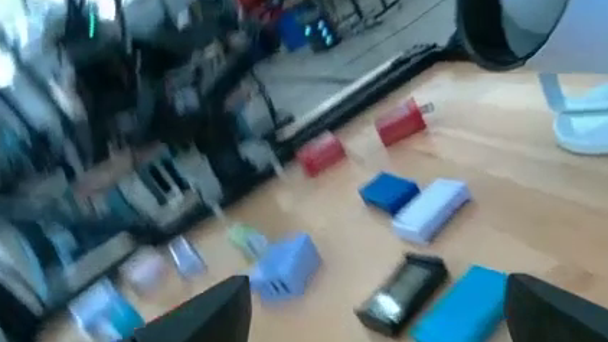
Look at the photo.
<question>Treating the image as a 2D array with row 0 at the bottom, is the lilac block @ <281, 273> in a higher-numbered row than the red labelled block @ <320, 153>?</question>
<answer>no</answer>
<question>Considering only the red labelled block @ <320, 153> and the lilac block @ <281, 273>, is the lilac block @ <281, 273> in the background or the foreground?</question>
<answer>the foreground</answer>
